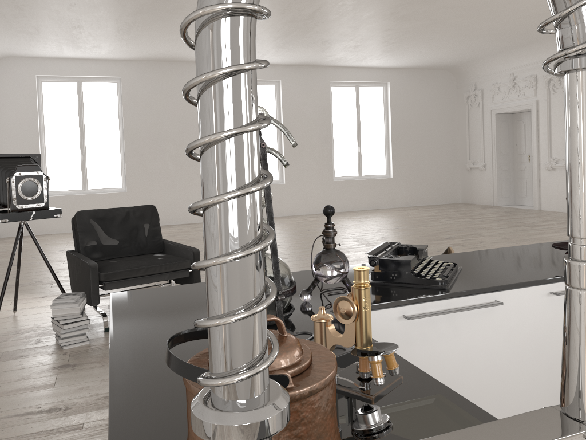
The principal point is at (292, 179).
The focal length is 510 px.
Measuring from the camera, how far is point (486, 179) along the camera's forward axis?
44.8ft

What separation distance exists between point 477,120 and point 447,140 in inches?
40.0

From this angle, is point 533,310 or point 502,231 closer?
point 533,310

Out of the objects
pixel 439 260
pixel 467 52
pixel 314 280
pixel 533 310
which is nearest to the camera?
pixel 314 280

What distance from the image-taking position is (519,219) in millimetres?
10452

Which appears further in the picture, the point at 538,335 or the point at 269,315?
the point at 538,335

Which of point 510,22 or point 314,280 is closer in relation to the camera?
point 314,280

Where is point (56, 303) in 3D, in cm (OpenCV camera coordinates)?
(-180, 95, 385)

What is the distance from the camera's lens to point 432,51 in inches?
468

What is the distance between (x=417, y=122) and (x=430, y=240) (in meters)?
6.61

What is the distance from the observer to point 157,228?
519 centimetres

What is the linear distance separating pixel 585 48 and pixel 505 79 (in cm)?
1390

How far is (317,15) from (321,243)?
383 centimetres

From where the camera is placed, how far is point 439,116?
1441 centimetres

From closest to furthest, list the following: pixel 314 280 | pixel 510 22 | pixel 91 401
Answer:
pixel 314 280, pixel 91 401, pixel 510 22

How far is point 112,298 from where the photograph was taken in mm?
1785

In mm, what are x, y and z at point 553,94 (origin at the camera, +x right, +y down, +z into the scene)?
(5907, -1929, 11463)

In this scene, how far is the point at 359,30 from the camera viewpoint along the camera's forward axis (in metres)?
9.68

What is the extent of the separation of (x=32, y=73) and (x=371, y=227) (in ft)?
25.9

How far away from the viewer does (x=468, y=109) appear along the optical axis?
46.6 ft

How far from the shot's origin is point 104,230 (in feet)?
16.0

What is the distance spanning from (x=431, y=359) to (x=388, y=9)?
25.0 feet

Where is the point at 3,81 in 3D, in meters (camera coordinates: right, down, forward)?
(-6.12, -2.07, 10.70)
